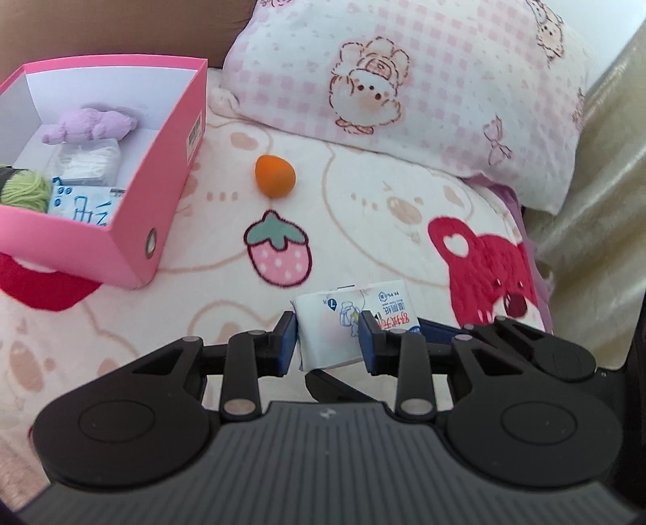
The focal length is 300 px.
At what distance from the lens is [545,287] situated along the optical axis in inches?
14.88

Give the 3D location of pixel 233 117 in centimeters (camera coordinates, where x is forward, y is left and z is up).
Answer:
(35.2, 12.1, 17.1)

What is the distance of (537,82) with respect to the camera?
34.7cm

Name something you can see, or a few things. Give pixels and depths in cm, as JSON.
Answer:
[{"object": "orange egg-shaped sponge", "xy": [275, 176], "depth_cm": 29.6}, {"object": "purple plush", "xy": [92, 123], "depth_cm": 23.5}, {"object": "wipes pack", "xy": [319, 322], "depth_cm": 15.4}, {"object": "pink box", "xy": [162, 169], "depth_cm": 20.5}, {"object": "blanket", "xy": [363, 249], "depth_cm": 31.4}, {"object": "checked pillow", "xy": [403, 72], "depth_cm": 33.9}]

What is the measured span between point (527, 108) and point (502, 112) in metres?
0.06

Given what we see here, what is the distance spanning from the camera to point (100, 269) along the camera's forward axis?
187 mm

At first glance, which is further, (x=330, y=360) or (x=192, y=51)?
(x=192, y=51)

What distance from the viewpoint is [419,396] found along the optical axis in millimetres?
64

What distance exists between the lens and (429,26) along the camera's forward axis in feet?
1.02

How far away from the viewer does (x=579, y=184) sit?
543 millimetres

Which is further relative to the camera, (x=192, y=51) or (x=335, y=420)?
(x=192, y=51)

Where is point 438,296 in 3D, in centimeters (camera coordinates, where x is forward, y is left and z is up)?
(30.8, -12.1, -5.1)

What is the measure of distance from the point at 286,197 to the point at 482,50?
14.14 inches

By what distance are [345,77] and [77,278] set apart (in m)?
0.37

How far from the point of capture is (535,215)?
2.245 feet

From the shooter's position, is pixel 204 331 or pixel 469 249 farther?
pixel 469 249

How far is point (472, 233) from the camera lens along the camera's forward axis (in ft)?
1.23

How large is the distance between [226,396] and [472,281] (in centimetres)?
33.3
